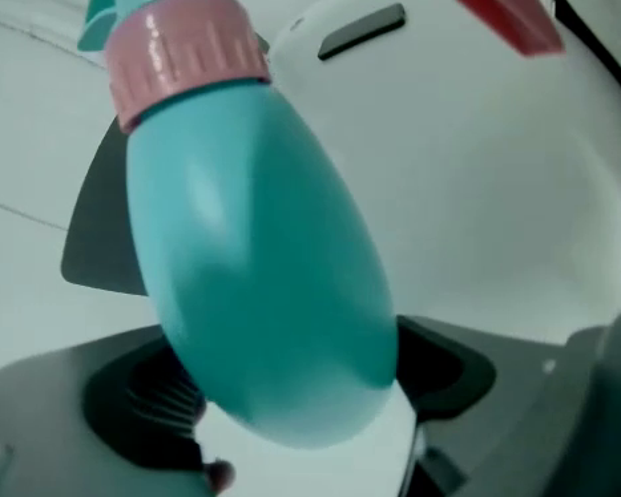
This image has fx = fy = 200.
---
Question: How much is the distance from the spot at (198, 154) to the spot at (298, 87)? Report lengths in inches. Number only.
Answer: 15.7

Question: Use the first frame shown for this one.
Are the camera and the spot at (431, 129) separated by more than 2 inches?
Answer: yes

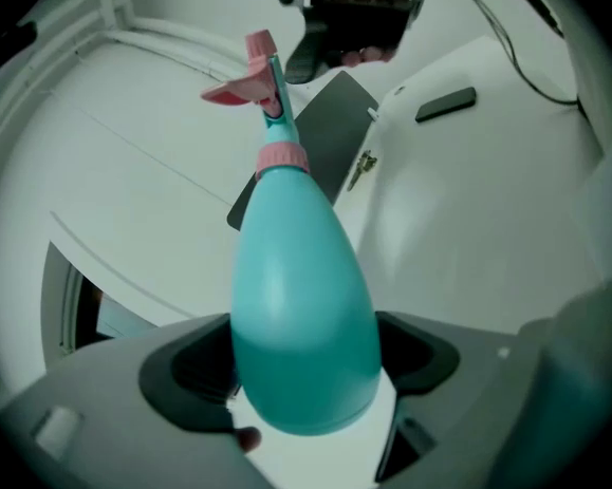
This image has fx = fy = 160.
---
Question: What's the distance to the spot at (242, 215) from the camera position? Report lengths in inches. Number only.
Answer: 14.5

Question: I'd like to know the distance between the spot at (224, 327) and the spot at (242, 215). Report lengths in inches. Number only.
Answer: 13.4

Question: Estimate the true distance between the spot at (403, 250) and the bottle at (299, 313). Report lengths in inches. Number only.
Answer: 9.5

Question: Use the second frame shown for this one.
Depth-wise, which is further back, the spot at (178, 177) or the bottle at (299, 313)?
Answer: spot at (178, 177)

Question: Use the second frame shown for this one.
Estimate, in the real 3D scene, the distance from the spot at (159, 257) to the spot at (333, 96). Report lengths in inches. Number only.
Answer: 34.5

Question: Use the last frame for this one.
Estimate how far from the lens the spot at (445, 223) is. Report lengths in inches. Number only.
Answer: 7.3

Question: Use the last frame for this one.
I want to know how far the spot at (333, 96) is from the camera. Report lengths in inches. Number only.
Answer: 17.2

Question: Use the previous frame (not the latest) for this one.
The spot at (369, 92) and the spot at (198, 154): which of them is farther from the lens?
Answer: spot at (369, 92)

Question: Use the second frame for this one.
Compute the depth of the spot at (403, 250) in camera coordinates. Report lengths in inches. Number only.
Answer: 9.3

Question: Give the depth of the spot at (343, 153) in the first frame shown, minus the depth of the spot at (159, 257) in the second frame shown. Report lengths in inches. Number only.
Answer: -9.8

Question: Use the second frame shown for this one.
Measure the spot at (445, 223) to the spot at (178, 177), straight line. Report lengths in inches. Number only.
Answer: 31.3

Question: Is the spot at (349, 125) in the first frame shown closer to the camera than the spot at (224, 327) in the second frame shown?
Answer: no

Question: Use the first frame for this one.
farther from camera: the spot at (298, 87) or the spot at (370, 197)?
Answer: spot at (298, 87)

